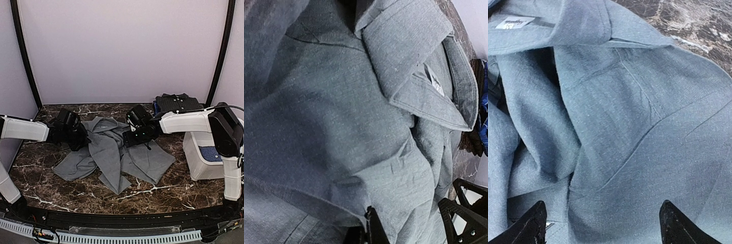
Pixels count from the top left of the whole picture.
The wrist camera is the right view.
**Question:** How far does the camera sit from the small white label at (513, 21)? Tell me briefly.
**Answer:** Around 12.6 cm.

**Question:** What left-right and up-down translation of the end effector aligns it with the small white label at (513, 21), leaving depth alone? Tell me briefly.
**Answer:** Needs 8.2 cm left and 11.6 cm up to point at the small white label at (513, 21).

